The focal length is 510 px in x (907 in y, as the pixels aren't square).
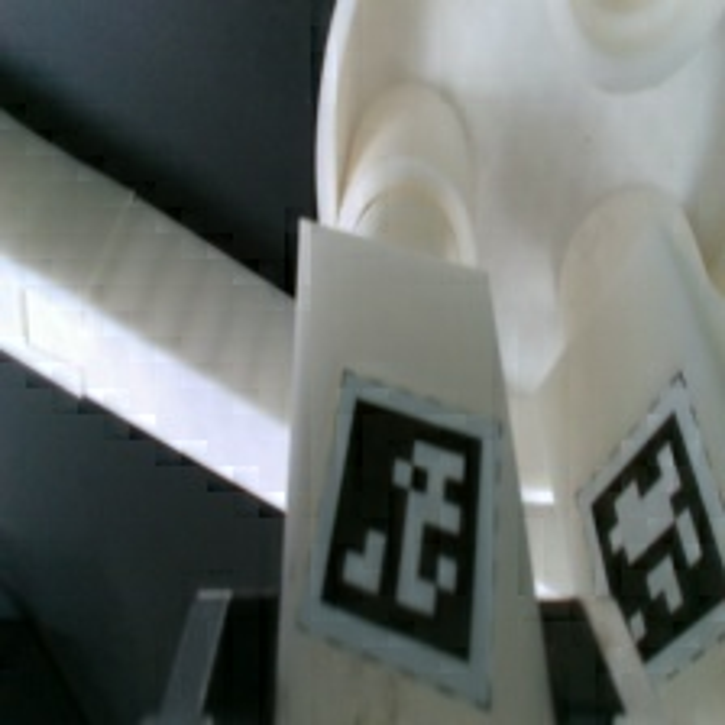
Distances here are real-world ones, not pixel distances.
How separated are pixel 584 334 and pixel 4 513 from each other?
0.24 meters

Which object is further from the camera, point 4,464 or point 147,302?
point 4,464

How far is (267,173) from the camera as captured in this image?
0.15m

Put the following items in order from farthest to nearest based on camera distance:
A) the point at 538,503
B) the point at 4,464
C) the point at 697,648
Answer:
the point at 4,464, the point at 538,503, the point at 697,648

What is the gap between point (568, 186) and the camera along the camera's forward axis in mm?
131

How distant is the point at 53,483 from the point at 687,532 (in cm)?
22.1

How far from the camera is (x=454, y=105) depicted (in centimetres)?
12.7

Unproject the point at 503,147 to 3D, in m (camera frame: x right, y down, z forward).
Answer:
(0.034, -0.030, 0.130)

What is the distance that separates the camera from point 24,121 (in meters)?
0.15

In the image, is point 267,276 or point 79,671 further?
point 79,671

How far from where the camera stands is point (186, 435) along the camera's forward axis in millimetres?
144

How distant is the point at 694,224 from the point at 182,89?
134 mm

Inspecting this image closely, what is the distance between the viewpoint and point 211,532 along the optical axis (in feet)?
0.69

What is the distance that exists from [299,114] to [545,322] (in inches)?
3.02

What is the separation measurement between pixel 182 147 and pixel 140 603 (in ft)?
0.47

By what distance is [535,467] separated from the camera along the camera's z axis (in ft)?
0.49

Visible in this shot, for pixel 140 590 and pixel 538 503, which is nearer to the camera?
pixel 538 503

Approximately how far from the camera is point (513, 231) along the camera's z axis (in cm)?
13.8

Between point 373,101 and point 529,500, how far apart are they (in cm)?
7.9

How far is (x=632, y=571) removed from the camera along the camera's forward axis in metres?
0.10

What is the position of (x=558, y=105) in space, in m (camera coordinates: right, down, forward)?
(0.046, -0.034, 0.123)

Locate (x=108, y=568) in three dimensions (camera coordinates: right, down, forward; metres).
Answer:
(-0.115, 0.053, 0.229)

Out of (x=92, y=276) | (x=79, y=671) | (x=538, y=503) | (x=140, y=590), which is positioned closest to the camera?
(x=92, y=276)
